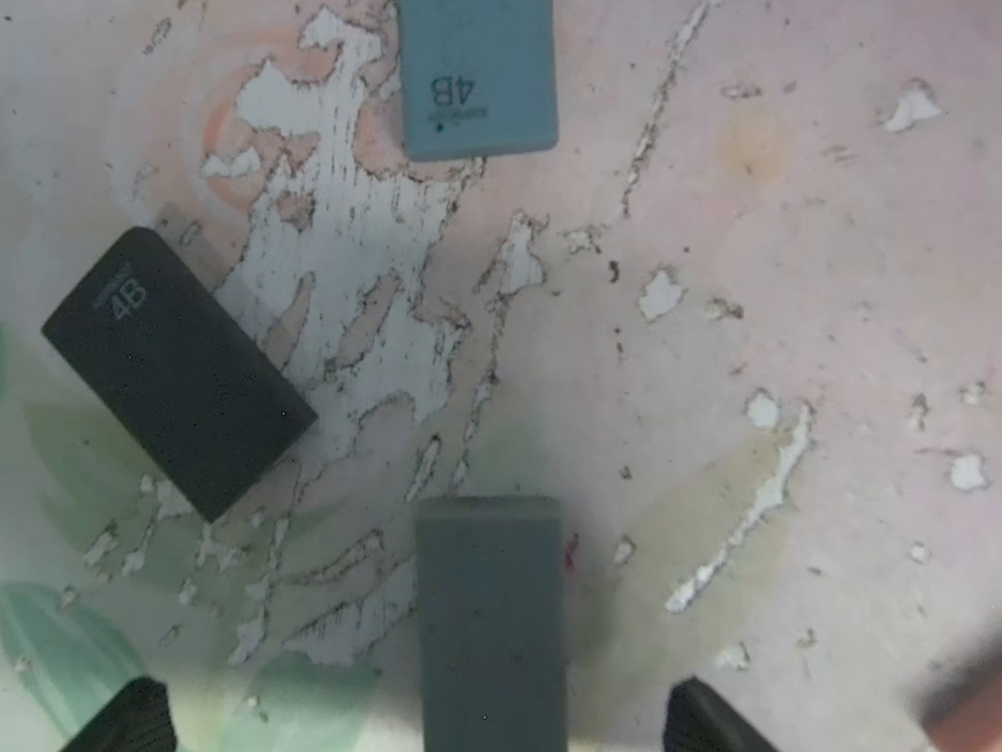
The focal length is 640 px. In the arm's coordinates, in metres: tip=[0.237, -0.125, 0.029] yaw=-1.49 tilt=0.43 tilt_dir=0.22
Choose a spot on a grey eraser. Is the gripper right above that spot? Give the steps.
Grey eraser: at (487, 655)
Where the gripper would land: (429, 634)
Error right in the image ≈ 0.009 m
Error up in the image ≈ -0.003 m
Image right, in the arm's axes = (cos(yaw), sin(yaw)) = (cos(-1.49), sin(-1.49)) = (0.081, -0.997)
Image up, in the arm's axes = (-sin(yaw), cos(yaw)) = (0.997, 0.081)
Move = error right * image right + error up * image up = 0.009 * (0.081, -0.997) + (-0.003) * (0.997, 0.081) = (-0.002, -0.009) m
Target = tip + move = (0.237, -0.125) + (-0.002, -0.009) = (0.235, -0.134) m
Length of the move = sqrt((-0.002)^2 + (-0.009)^2) = 0.009 m
Lined up (within 0.02 m)? 0.009 < 0.02, so yes
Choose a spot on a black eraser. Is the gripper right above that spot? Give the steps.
Black eraser: at (147, 336)
Where the gripper would land: (429, 634)
Error right in the image ≈ -0.047 m
Error up in the image ≈ 0.046 m
Image right, in the arm's axes = (cos(yaw), sin(yaw)) = (cos(-1.49), sin(-1.49)) = (0.081, -0.997)
Image up, in the arm's axes = (-sin(yaw), cos(yaw)) = (0.997, 0.081)
Move = error right * image right + error up * image up = -0.047 * (0.081, -0.997) + 0.046 * (0.997, 0.081) = (0.042, 0.051) m
Target = tip + move = (0.237, -0.125) + (0.042, 0.051) = (0.279, -0.074) m
Length of the move = sqrt(0.042^2 + 0.051^2) = 0.066 m
Lined up (within 0.02 m)? 0.066 >= 0.02, so no
